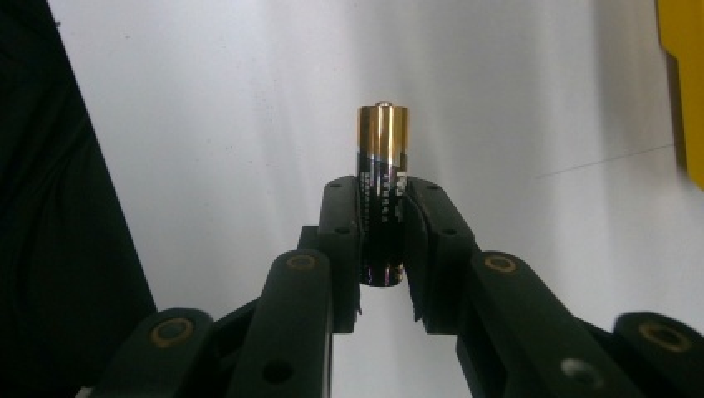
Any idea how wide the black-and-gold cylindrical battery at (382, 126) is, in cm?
1.2 cm
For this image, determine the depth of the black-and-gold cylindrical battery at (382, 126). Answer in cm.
9.6 cm
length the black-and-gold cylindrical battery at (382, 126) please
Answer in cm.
5.2 cm
